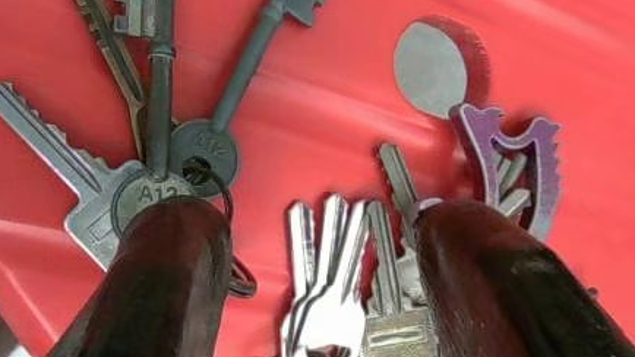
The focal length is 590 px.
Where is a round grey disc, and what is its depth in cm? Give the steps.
Position in the image: (432, 68)
Edges: (398, 40), (462, 100)
Size in pixels = √((462 - 398)² + (100 - 40)²) = 88 px
Real size ≈ 2.5 cm
Depth = focal length × real size / size in pixels = 590 × 2.5 / 88 = 16.8 cm
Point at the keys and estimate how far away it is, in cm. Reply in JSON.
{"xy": [337, 281], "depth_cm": 14.9}
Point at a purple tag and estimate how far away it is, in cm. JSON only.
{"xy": [506, 167], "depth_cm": 16.8}
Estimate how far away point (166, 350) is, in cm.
6.2
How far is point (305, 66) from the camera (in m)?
0.146
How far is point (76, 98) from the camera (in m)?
0.128
